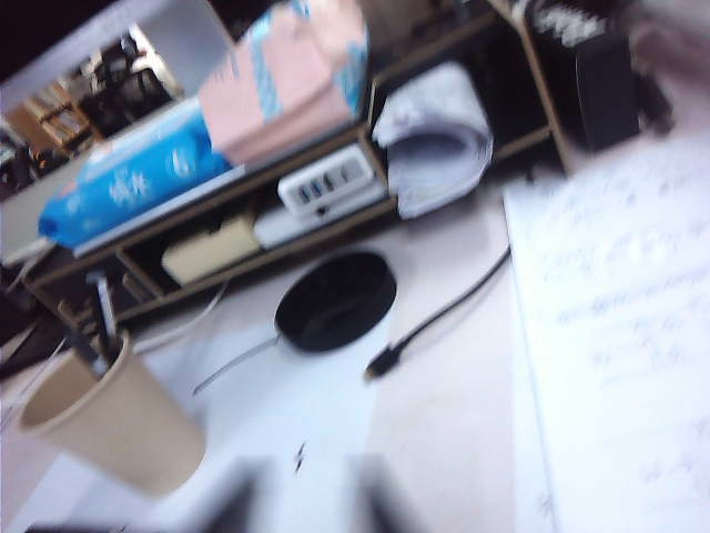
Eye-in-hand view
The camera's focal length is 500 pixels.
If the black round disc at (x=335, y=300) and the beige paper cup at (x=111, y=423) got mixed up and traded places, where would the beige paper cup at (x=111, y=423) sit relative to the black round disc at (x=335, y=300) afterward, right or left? Right.
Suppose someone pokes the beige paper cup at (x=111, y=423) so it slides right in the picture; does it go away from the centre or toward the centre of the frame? Toward the centre.
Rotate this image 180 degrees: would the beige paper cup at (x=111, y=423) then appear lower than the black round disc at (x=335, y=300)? No.
